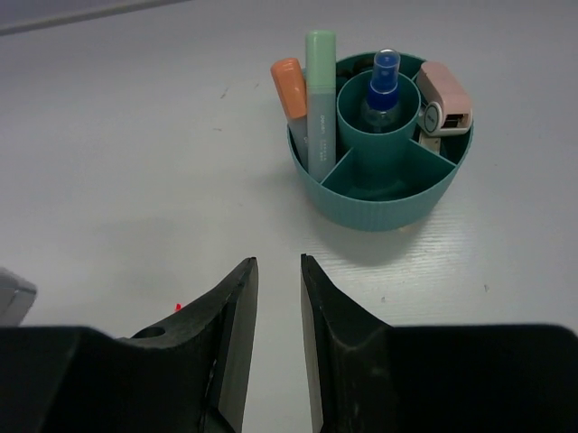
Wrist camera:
If a scanner read this picture from top to bottom, which of the blue-capped bottle located at (380, 115) or the teal organiser cup would get scanned first?
the blue-capped bottle
Counting everything to the gripper's right as seen by the camera, is the teal organiser cup one of the things counted?
yes
Measuring the gap starting at the gripper and ending at the teal organiser cup, which direction would the ruler point, from the camera's view, right or left?
right
If the photo were a map with north at the top, would the blue-capped bottle located at (380, 115) be south of the teal organiser cup?
no
